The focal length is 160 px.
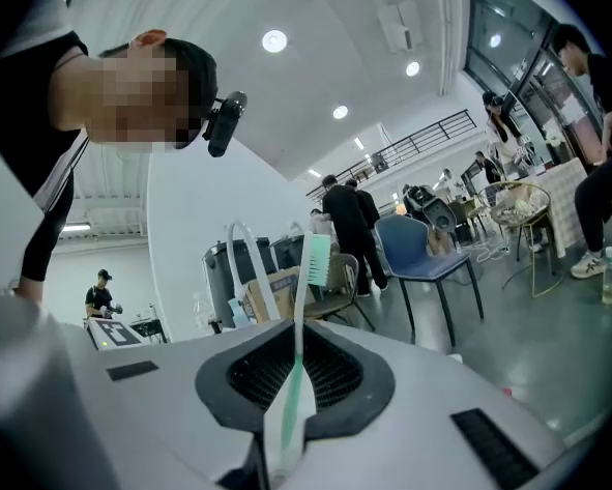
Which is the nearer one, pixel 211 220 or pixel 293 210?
pixel 211 220

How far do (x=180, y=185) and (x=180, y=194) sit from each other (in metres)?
0.060

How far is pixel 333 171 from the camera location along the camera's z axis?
22.545 ft

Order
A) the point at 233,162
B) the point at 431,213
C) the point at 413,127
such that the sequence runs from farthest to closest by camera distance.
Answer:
the point at 413,127 → the point at 233,162 → the point at 431,213

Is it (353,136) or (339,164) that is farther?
(339,164)

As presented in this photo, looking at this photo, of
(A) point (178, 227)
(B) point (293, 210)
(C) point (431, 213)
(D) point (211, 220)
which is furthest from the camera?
(B) point (293, 210)

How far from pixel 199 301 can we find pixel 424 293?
1832mm

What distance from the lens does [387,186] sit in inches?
206.09

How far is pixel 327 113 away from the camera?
442.5cm

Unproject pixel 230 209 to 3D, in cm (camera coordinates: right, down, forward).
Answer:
(-90.3, -42.3, 172.4)

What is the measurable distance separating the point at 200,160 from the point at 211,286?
1.592 metres

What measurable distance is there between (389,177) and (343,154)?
257.4 centimetres

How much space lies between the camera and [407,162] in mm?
4394

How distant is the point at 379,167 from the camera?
525.7 cm

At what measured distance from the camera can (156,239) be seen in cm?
58.9

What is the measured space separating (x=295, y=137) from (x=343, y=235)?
17.153ft

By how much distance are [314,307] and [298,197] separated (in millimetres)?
3187

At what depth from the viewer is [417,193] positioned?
1.809 m

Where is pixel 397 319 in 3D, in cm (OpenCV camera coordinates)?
(75.2, 61.1, 111.9)

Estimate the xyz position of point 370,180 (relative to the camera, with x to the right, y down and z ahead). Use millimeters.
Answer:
(2381, -2359, 5322)

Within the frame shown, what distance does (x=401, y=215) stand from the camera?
112.4 cm

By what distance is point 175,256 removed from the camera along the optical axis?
648 millimetres

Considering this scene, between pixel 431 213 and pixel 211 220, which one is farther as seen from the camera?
pixel 431 213
